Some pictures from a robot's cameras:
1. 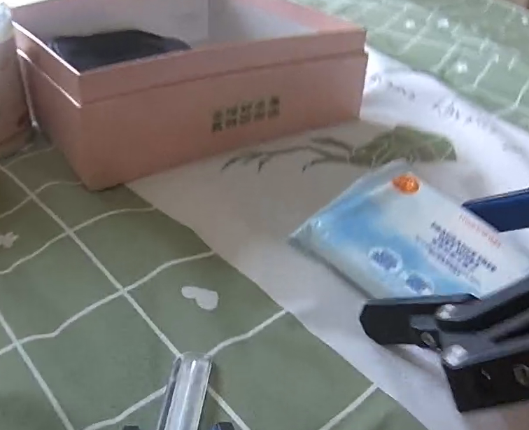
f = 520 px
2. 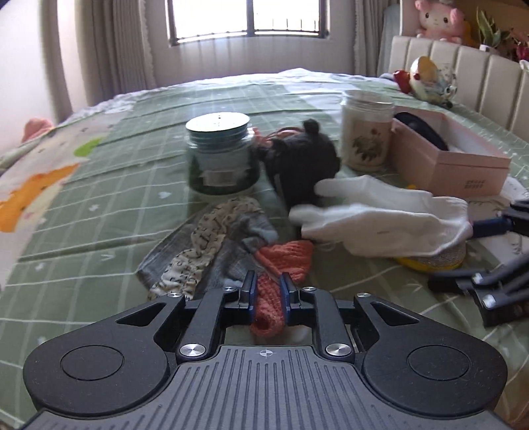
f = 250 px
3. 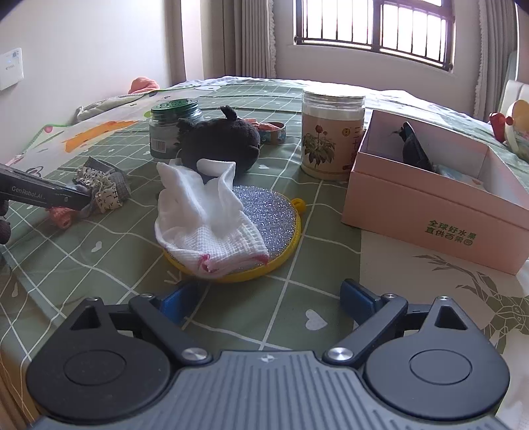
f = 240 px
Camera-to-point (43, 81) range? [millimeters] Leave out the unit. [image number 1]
281

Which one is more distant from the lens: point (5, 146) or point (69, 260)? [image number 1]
point (5, 146)

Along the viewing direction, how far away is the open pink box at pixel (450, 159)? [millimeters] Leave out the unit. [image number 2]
227

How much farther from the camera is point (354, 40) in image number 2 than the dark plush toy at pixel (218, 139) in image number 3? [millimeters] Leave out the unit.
1521

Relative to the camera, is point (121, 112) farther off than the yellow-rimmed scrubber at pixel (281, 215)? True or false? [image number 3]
true

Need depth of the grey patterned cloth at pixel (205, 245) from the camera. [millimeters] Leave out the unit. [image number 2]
170

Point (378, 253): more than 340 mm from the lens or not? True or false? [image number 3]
false

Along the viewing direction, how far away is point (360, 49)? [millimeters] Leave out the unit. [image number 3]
1614

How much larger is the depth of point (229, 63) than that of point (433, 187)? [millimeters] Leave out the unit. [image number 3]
1768

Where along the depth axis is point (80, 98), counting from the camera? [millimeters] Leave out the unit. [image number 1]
241

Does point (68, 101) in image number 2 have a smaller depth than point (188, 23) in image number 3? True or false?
true

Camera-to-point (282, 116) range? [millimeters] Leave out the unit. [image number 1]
325

